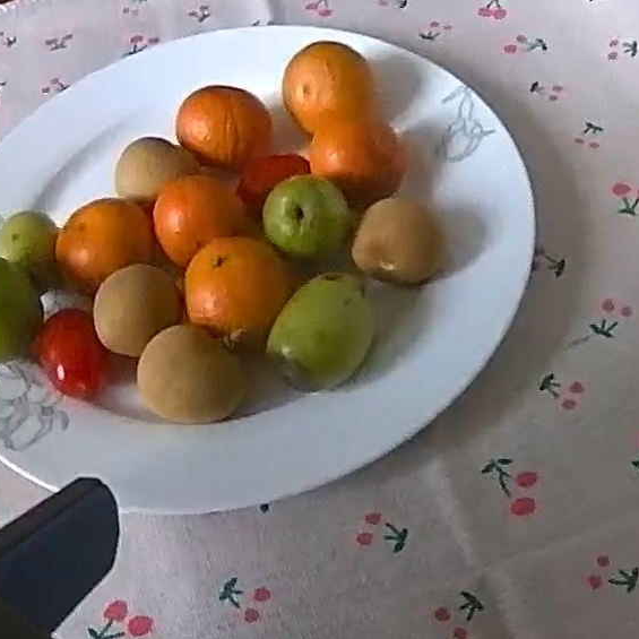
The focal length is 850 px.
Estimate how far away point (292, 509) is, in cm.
22.2
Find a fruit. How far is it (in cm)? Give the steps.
Pixel: (189, 379)
Endpoints: (147, 344), (229, 415)
Size in the image = sqrt((229 - 147)**2 + (415 - 344)**2) = 108 px
Actual size ~ 3.0 cm
Distance = focal length * actual size / size in the image = 850 * 3.0 / 108 = 23.6 cm
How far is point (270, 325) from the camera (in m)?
0.238
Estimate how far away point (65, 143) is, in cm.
30.6
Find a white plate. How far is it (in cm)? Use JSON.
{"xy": [290, 440], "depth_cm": 22.4}
